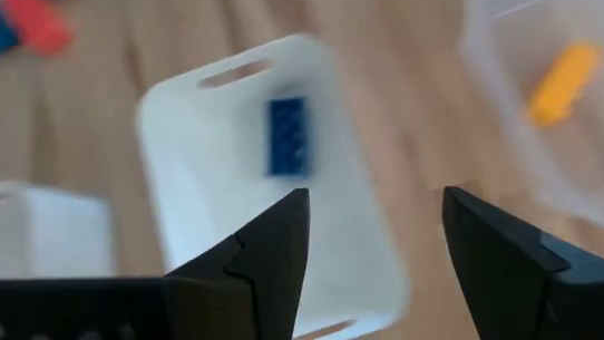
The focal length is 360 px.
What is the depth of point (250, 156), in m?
0.32
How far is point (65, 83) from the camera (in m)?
0.35
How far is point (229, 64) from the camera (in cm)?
25.3
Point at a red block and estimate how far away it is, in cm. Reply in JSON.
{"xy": [45, 35], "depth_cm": 34.5}
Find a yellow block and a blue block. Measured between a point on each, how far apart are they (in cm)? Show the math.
Yellow block: at (570, 74), depth ≈ 27.9 cm
Blue block: at (288, 112), depth ≈ 29.8 cm
Gap in the image plane ≈ 22.4 cm
Depth gap = 29.8 - 27.9 = 1.9 cm
Distance = sqrt(gap in the image plane^2 + depth gap^2) = sqrt(22.4^2 + 1.9^2) = 22.5 cm
